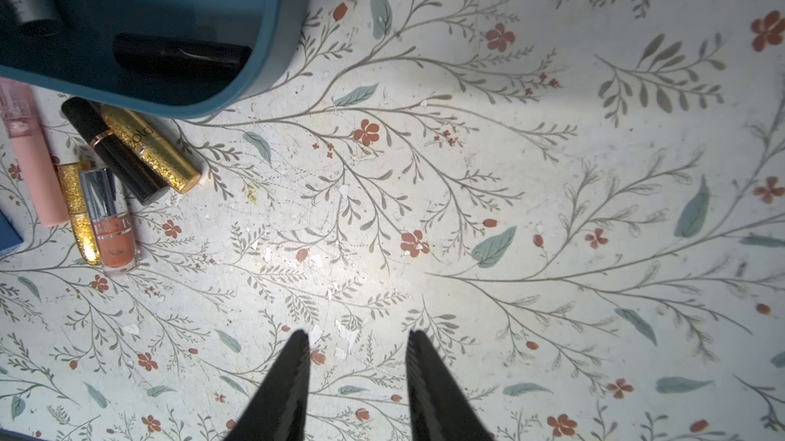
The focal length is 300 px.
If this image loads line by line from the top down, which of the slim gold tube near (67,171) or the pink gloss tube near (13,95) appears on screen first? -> the pink gloss tube
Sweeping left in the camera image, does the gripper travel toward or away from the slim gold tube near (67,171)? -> toward
